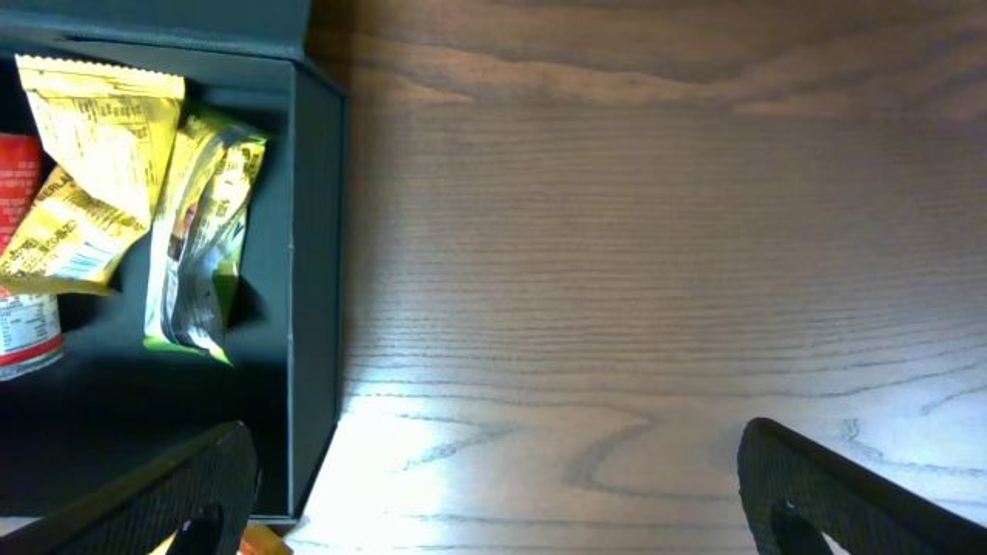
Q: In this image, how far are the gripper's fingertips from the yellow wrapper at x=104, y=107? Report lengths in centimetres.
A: ~20.9 centimetres.
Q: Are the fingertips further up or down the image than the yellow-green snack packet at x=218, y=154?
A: Down.
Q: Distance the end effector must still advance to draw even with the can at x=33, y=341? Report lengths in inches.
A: ~4.3 inches.
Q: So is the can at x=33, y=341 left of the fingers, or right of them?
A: Left.
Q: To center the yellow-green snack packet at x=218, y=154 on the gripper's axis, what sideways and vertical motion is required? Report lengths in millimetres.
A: Left: 118 millimetres / up: 29 millimetres.
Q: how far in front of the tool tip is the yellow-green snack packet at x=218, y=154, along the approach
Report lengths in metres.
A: ~0.145 metres.
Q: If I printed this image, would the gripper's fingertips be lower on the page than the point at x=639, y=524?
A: No.
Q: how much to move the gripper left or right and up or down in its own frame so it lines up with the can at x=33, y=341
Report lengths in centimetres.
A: Left: 19.7 centimetres / down: 4.4 centimetres.
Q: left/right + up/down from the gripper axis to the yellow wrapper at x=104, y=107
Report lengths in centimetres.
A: Left: 15.3 centimetres / up: 5.0 centimetres.
